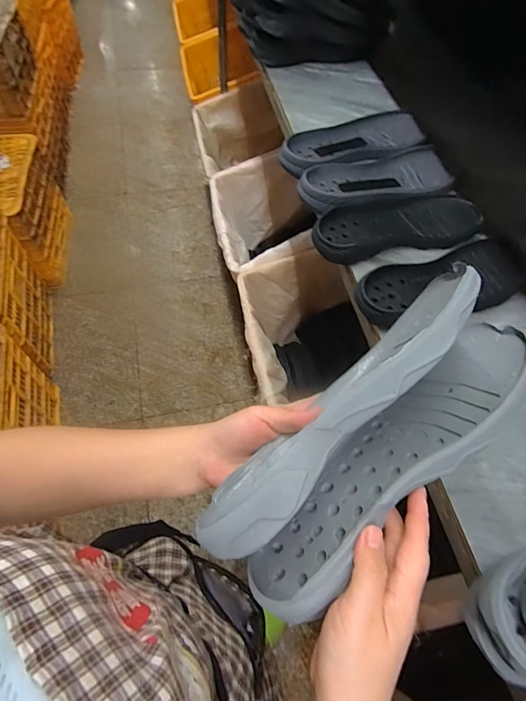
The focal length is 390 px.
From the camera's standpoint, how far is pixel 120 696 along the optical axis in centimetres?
19.3

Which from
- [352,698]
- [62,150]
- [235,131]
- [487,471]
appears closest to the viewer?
[352,698]

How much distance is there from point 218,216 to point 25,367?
79.2 cm

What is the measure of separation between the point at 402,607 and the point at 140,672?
0.155m

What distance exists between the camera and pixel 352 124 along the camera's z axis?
758mm

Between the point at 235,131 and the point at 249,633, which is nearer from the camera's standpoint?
the point at 249,633

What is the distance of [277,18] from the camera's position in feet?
2.697

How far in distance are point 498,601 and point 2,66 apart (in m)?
2.152

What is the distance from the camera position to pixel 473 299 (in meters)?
0.275

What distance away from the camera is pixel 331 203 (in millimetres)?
614

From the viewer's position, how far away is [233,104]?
1.655m

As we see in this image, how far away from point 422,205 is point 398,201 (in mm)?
42

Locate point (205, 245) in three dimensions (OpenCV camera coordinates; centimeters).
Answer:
(-27.9, -51.2, 191.7)

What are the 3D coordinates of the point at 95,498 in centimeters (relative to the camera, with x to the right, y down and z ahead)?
(-14.2, 12.6, 33.4)

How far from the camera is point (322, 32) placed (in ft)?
2.775

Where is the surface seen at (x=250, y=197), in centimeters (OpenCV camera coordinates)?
(-4.9, -58.3, 150.0)

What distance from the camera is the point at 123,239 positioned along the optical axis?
1.879 meters

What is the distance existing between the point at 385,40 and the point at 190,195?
1.452 meters

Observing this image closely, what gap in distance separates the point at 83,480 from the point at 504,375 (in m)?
0.353

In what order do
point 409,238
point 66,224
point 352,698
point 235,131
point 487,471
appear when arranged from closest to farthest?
point 352,698, point 487,471, point 409,238, point 235,131, point 66,224

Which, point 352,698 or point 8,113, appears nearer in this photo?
point 352,698

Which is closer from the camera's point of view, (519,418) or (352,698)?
(352,698)

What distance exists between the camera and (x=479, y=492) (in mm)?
436
